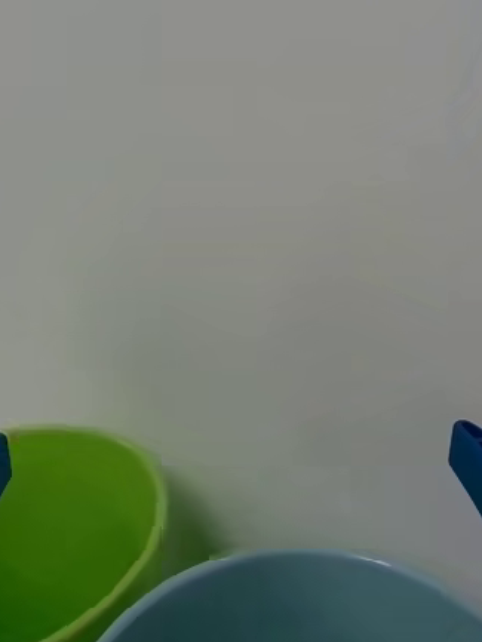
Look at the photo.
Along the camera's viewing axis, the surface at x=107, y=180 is 29.7 centimeters out.
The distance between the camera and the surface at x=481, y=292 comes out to 20.2 centimeters.
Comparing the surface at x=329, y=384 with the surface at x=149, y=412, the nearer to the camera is the surface at x=329, y=384.
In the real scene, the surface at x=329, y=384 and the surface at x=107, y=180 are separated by 15.3 centimeters, point to point.
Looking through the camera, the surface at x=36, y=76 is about 30.4 centimeters away.
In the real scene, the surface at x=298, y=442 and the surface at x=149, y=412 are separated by 10.2 centimeters, point to point.
